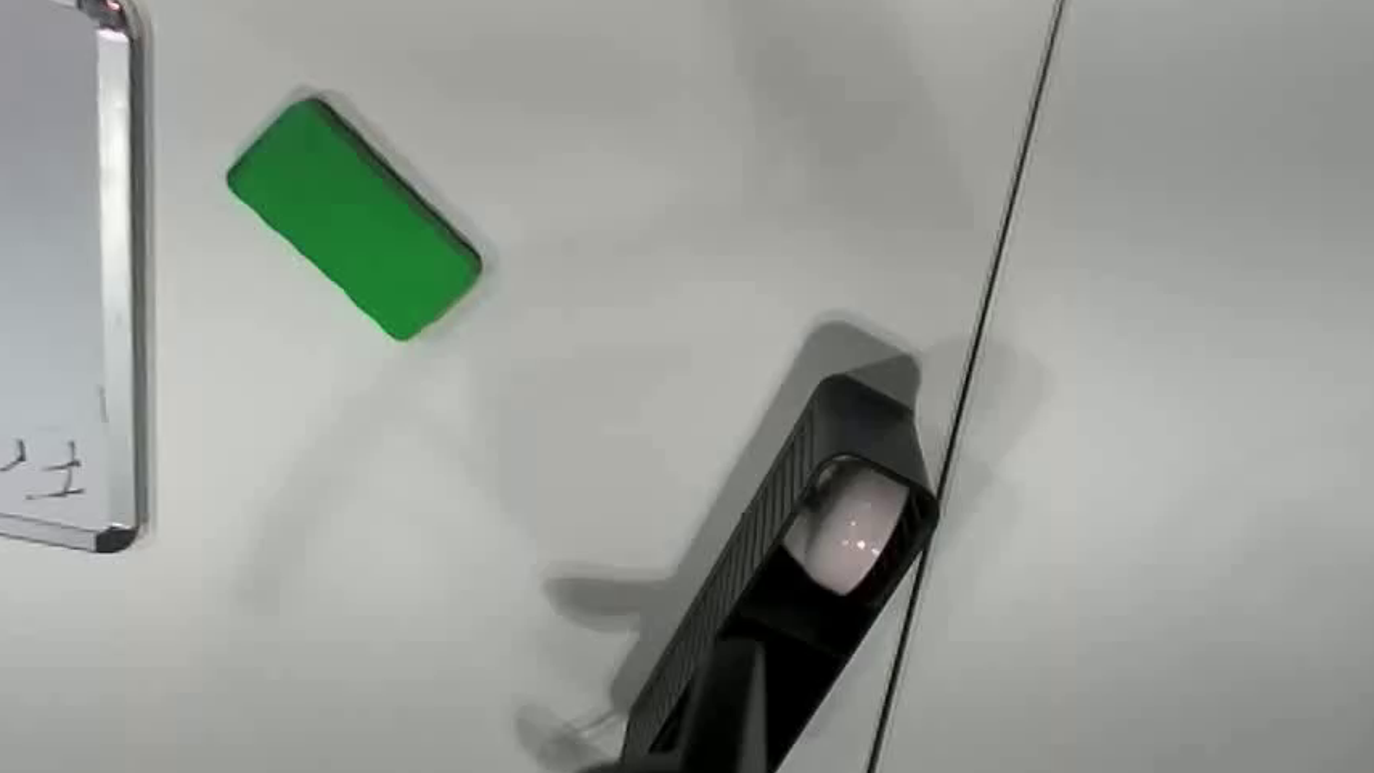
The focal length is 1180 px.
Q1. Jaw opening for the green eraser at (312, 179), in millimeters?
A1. 57 mm

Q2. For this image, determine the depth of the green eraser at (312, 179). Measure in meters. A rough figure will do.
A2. 0.53 m

